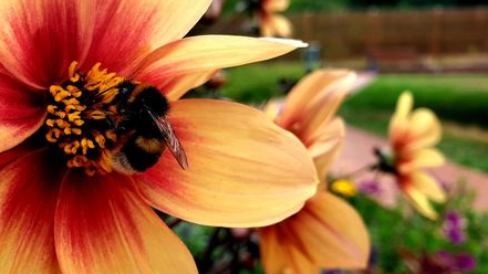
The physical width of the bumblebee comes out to 12 millimetres.
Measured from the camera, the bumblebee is 232 millimetres away.
